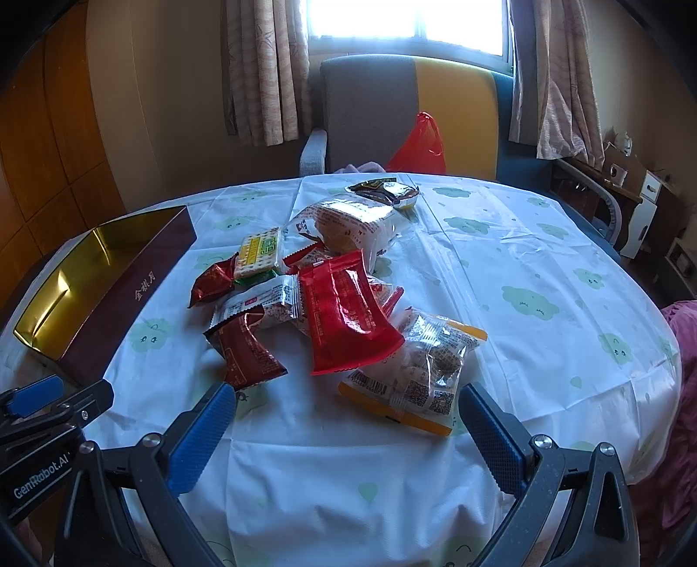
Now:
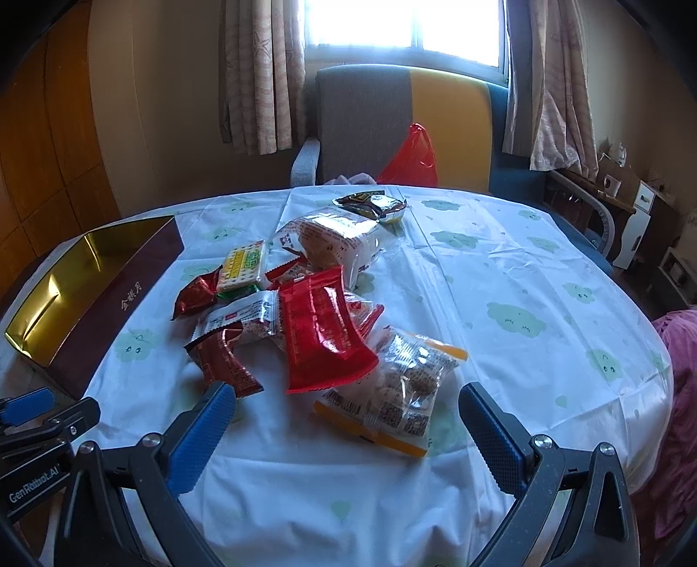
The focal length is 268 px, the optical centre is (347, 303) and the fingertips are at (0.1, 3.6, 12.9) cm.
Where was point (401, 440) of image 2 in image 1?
[427, 419]
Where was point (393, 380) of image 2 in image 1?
[418, 359]
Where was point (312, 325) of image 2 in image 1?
[335, 307]
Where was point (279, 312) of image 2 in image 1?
[301, 296]
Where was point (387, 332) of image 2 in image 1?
[409, 313]
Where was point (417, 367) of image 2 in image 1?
[442, 345]
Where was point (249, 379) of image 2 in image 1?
[273, 362]
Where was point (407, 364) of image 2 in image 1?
[432, 343]
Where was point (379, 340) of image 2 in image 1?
[401, 321]
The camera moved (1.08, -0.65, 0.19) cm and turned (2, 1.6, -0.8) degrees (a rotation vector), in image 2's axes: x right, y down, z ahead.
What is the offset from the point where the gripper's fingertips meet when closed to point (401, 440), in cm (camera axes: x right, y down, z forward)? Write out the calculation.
Same point in image 1: (427, 419)
Lens distortion: too large to triangulate
Depth ≈ 14.5 cm
Right of the camera ≈ 3.3 cm
Down from the camera ≈ 8.3 cm
Offset = (right, down, depth) - fingertips = (3.3, 8.3, 14.5) - (0.1, 3.6, 12.9) = (3.2, 4.7, 1.6) cm
Would closing now pinch that exact spot? no
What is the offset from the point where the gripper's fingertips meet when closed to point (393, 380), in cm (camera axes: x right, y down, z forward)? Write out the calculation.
Same point in image 1: (418, 359)
Lens distortion: small
Without the rotation = (418, 359) rotated by (-2, -1.6, 0.8) degrees = (410, 369)
Parallax in x = 410 - 393 = 17 px
Pixels from centre = 410 - 347 = 63 px
Depth = (focal length × move right - pixels from centre × move ahead) / parallax = (268 × 1.08 - 63 × 0.19) / 17 = (289.44 - 11.97) / 17 = 277.47 / 17 = 16.3 cm
Right of the camera ≈ 2.9 cm
Down from the camera ≈ 4.9 cm
Offset = (right, down, depth) - fingertips = (2.9, 4.9, 16.3) - (0.1, 3.6, 12.9) = (2.8, 1.3, 3.4) cm
Would closing now pinch that exact spot? no
